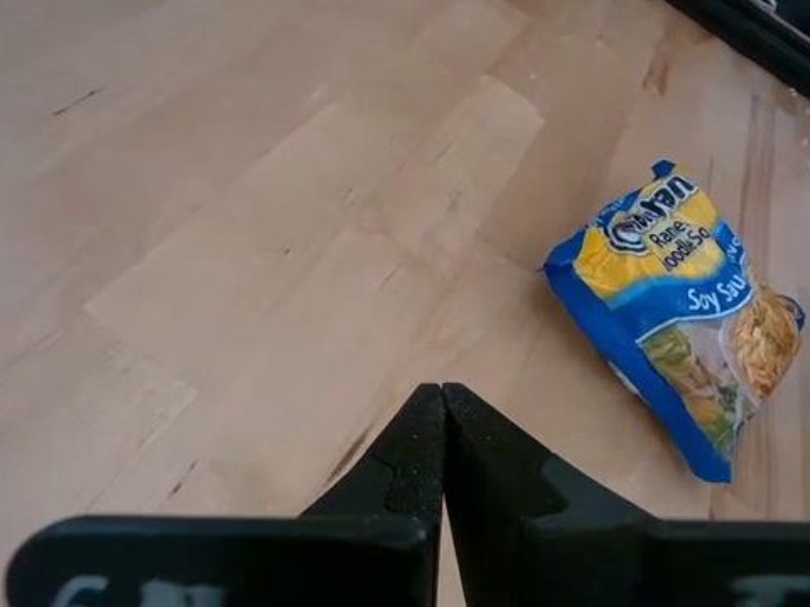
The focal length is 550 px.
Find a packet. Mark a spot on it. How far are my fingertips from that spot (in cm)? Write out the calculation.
Where the fingertips would meet: at (437, 405), depth ≈ 11.0 cm
Packet: at (694, 331), depth ≈ 22.6 cm
Forward = object depth - fingertip depth = 22.6 - 11.0 = 11.6 cm
Right of the fingertips ≈ 11.8 cm
Down from the fingertips ≈ -1.0 cm
Straight-line distance = √(forward² + right² + down²) = √(11.6² + 11.8² + (-1.0)²) = 16.6 cm
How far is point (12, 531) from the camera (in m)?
0.14
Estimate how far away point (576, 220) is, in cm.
29.6
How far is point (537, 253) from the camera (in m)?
0.27
